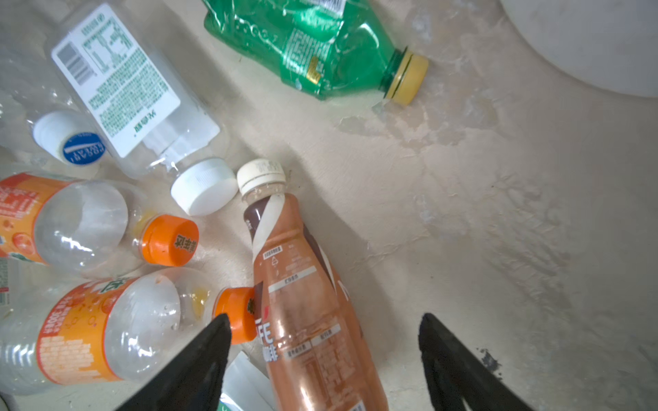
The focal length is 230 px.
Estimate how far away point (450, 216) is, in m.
0.17
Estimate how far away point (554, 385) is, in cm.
15.6
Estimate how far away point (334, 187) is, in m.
0.18
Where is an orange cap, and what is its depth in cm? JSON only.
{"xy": [237, 315], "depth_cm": 13.6}
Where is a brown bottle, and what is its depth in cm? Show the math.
Location: (303, 313)
Opposite edges: (253, 309), (336, 280)
Apparent size = √((336 - 253)² + (309 - 280)²) = 88 px
True size ≈ 4.9 cm
Distance from the camera = focal length × true size / apparent size = 230 × 4.9 / 88 = 12.8 cm
